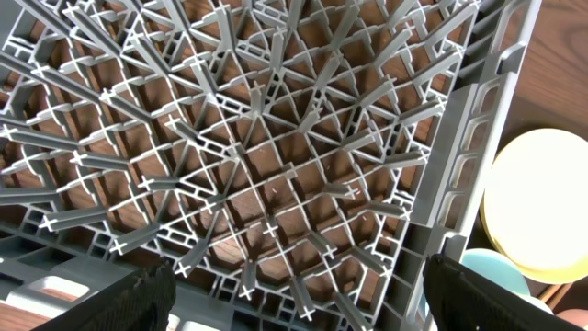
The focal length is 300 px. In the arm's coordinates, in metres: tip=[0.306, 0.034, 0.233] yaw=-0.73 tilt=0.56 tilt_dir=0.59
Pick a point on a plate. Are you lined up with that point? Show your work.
Plate: at (543, 202)
Spot straight below the gripper: (262, 214)
Error right in the image ≈ 0.359 m
Error up in the image ≈ 0.011 m
Image right, in the arm's axes = (cos(yaw), sin(yaw)) = (cos(-0.73), sin(-0.73)) = (0.745, -0.667)
Image up, in the arm's axes = (-sin(yaw), cos(yaw)) = (0.667, 0.745)
Move = error right × image right + error up × image up = 0.359 × (0.745, -0.667) + 0.011 × (0.667, 0.745) = (0.275, -0.231) m
Target = tip + move = (0.306, 0.034) + (0.275, -0.231) = (0.581, -0.197) m
Length of the move = √(0.275² + (-0.231)²) = 0.359 m
Lined up (within 0.02 m)? 0.359 ≥ 0.02, so no
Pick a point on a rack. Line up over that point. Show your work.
Rack: at (276, 165)
Spot straight below the gripper: (262, 214)
Error right in the image ≈ 0.014 m
Error up in the image ≈ 0.053 m
Image right, in the arm's axes = (cos(yaw), sin(yaw)) = (cos(-0.73), sin(-0.73)) = (0.745, -0.667)
Image up, in the arm's axes = (-sin(yaw), cos(yaw)) = (0.667, 0.745)
Move = error right × image right + error up × image up = 0.014 × (0.745, -0.667) + 0.053 × (0.667, 0.745) = (0.046, 0.030) m
Target = tip + move = (0.306, 0.034) + (0.046, 0.030) = (0.352, 0.064) m
Length of the move = √(0.046² + 0.030²) = 0.055 m
Lined up already (within 0.02 m)? 0.055 ≥ 0.02, so no
